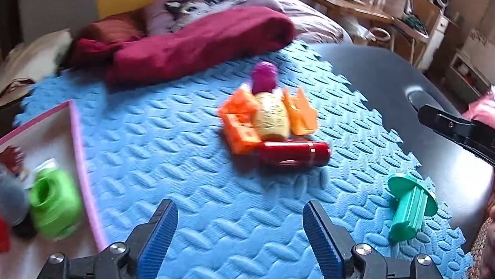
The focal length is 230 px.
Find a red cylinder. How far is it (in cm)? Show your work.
Position in the image: (292, 154)
Opposite edges: (292, 140), (292, 167)
Apparent size = 167 - 140 = 27 px
True size ≈ 2.6 cm
Depth = focal length · true size / apparent size = 230 · 2.6 / 27 = 22.1 cm
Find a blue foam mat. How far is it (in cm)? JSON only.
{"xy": [187, 151], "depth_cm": 22.6}
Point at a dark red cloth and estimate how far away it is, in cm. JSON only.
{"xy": [205, 43], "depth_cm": 30.6}
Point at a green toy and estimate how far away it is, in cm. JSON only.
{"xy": [54, 202], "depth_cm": 13.2}
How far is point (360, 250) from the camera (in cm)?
7.0
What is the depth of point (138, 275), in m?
0.06
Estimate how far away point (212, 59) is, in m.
0.32
